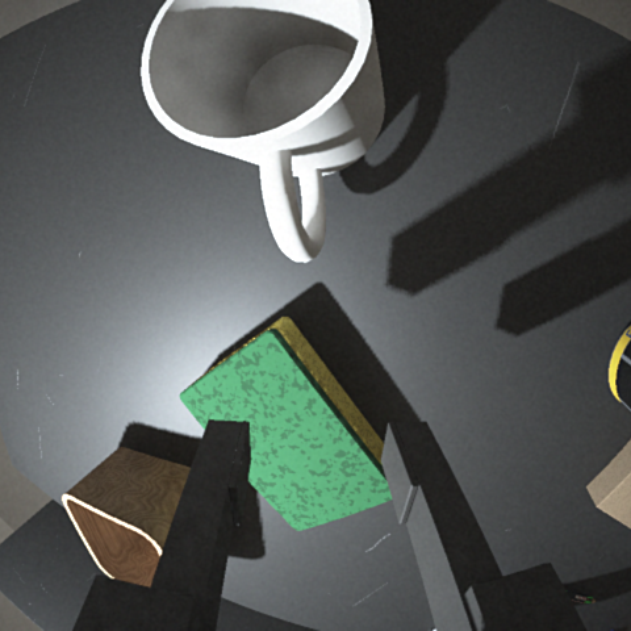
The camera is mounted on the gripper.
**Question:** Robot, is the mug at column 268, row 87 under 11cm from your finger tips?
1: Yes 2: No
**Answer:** 2: No

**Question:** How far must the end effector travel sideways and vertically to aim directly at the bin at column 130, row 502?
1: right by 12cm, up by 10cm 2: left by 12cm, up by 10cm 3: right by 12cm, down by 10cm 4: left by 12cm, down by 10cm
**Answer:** 4: left by 12cm, down by 10cm

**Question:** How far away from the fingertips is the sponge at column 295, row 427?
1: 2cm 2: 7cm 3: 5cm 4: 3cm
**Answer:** 3: 5cm

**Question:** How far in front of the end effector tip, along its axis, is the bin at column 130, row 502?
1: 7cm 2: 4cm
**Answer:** 2: 4cm

